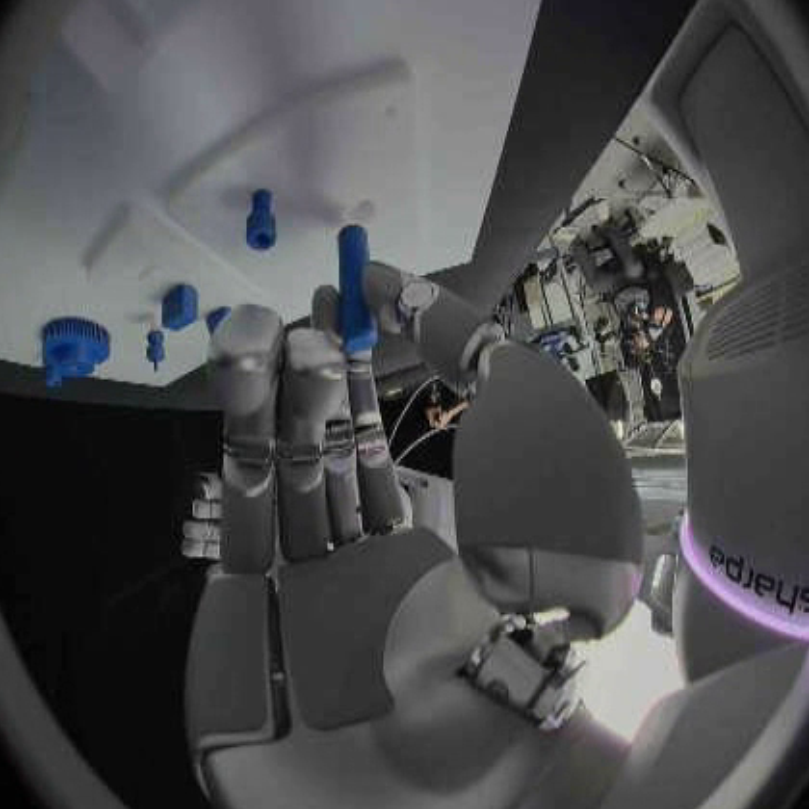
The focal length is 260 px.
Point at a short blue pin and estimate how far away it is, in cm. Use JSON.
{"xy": [259, 218], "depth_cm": 8.6}
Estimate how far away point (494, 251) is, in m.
0.222
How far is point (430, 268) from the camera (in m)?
0.219
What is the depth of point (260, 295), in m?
0.168
